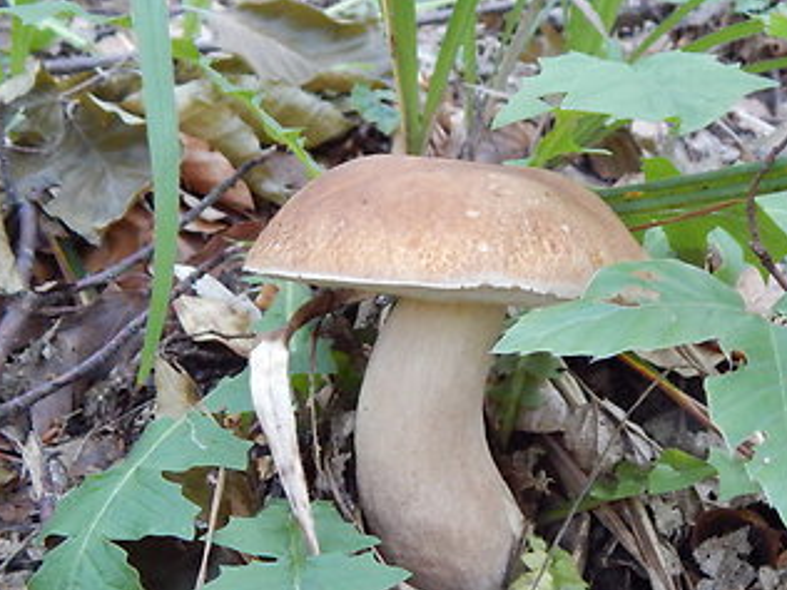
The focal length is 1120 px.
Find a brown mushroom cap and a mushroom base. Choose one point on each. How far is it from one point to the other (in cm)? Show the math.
Brown mushroom cap: at (444, 230), depth ≈ 25.5 cm
Mushroom base: at (437, 451), depth ≈ 30.8 cm
Difference across the image ≈ 5.2 cm
Depth difference = 30.8 - 25.5 = 5.3 cm
Total distance = √(difference across the image² + depth difference²) = √(5.2² + 5.3²) = 7.4 cm
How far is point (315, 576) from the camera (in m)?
0.259
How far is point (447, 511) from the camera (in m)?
0.309
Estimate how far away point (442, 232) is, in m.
0.255
